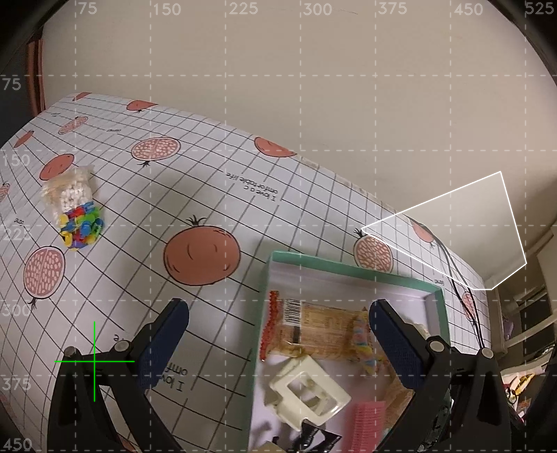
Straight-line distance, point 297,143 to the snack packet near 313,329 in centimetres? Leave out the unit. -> 30.5
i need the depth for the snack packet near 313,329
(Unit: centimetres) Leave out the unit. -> 14.8
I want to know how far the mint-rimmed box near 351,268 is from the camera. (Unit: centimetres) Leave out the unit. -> 19.2
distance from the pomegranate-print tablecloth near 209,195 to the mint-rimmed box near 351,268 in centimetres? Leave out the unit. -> 16.8
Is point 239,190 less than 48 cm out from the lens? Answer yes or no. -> Yes
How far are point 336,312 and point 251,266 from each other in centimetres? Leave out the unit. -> 8.6
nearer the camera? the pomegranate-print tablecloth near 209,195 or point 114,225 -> point 114,225
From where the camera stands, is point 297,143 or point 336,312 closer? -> point 336,312
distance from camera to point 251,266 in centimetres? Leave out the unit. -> 19.5
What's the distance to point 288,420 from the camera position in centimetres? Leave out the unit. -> 10.6
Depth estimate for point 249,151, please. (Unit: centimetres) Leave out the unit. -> 28.9
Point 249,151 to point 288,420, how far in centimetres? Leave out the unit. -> 31.3
